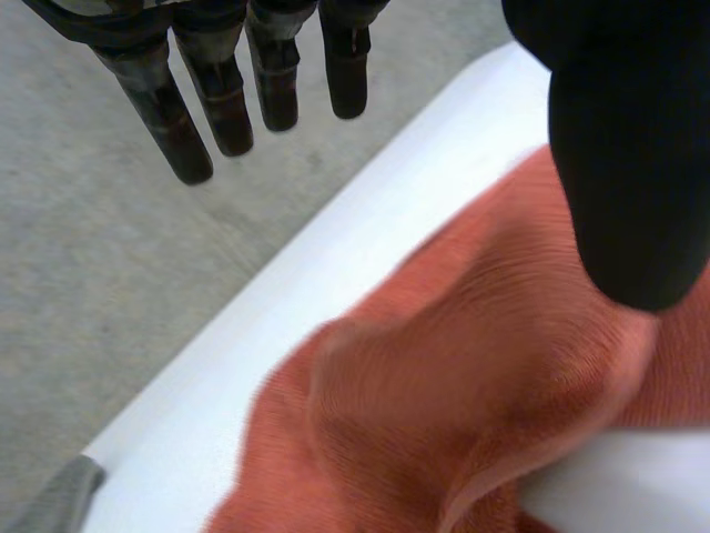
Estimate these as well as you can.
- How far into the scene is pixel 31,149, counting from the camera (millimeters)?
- 555 millimeters
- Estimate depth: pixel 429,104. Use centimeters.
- 87.3 centimeters
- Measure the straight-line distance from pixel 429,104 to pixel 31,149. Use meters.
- 0.673 meters
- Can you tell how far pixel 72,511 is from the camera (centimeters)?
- 41.4 centimeters
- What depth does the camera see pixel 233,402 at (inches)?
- 16.3 inches
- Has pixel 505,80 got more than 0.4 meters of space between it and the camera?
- Yep
